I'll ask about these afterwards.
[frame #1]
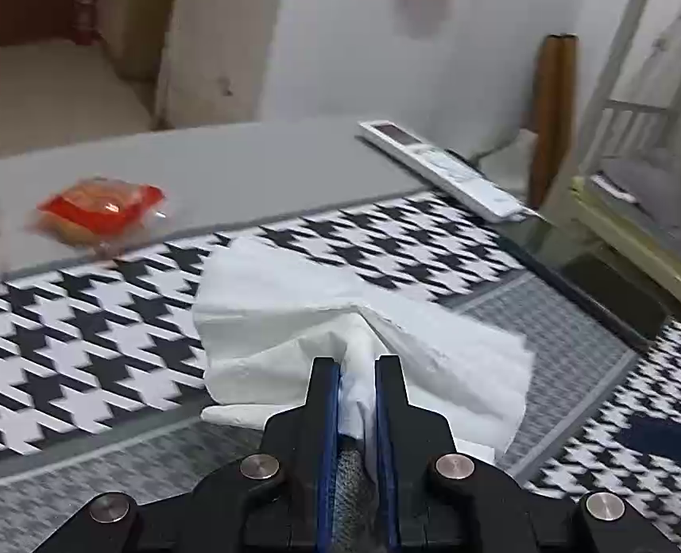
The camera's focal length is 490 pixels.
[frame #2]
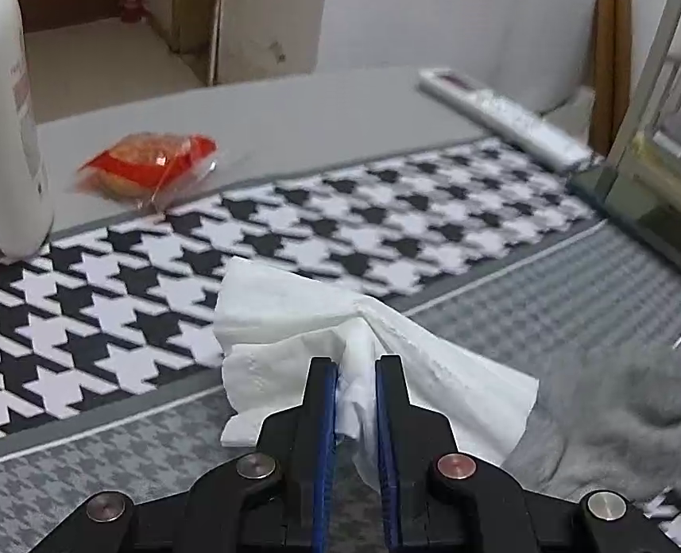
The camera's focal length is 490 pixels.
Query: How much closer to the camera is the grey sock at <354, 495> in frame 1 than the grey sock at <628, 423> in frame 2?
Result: 2.2 inches.
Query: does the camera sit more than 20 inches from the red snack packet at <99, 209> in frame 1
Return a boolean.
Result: False
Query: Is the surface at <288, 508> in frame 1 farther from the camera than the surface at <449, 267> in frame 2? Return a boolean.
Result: False
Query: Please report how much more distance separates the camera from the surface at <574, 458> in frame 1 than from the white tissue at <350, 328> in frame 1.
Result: 4.2 inches.
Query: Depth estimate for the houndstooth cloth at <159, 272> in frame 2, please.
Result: 9.5 inches.
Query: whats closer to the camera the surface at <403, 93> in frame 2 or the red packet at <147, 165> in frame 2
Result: The red packet at <147, 165> in frame 2.
